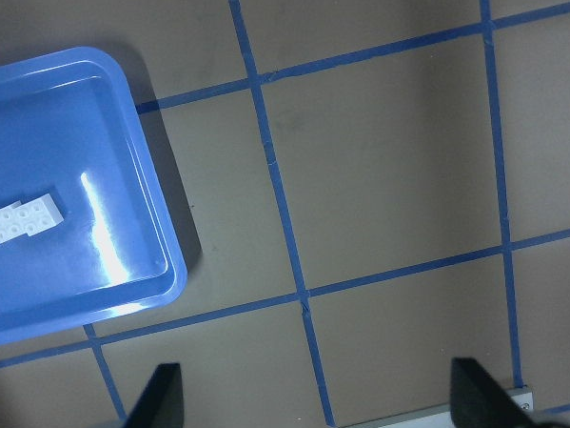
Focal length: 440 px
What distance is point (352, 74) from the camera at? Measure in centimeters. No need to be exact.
approx. 44 cm
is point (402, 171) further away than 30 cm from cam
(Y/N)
Y
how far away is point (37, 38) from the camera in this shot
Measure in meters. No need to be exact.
approx. 0.42 m
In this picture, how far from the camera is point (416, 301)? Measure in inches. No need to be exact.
approx. 20 in
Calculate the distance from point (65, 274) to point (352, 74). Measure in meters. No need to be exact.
approx. 0.37 m
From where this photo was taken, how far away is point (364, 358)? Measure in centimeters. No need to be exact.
approx. 53 cm
